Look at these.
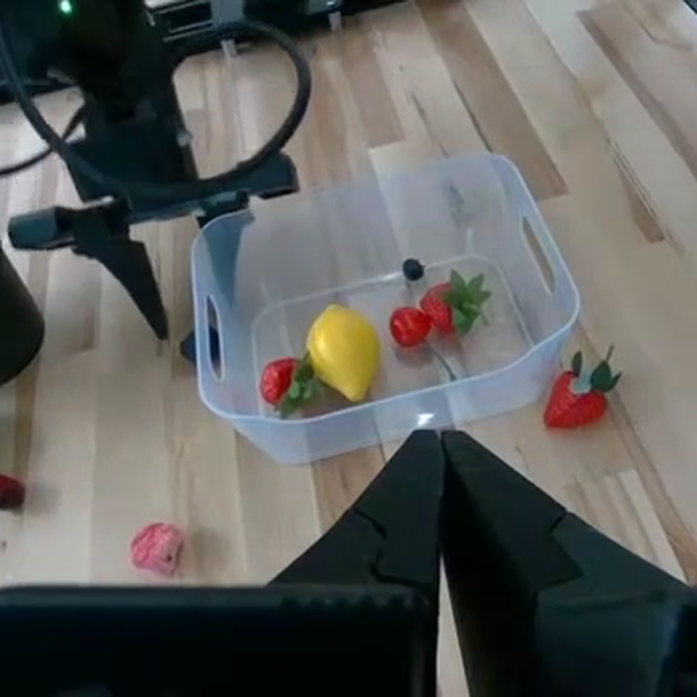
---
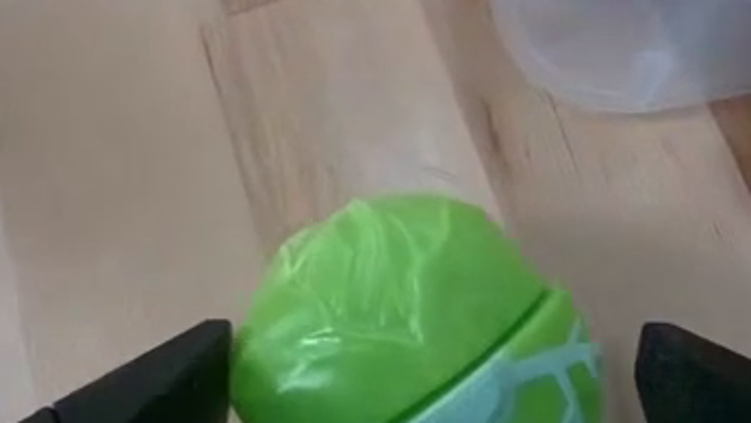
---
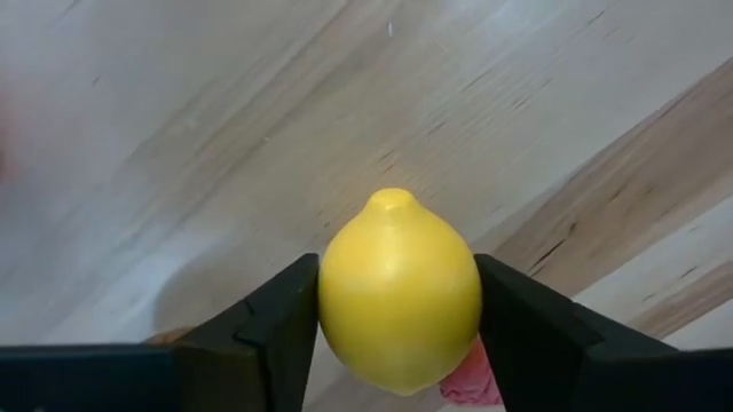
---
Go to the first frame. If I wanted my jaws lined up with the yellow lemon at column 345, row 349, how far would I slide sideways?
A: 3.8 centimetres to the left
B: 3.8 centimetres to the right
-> A
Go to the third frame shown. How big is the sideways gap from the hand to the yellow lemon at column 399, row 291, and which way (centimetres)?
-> 0.3 centimetres to the left.
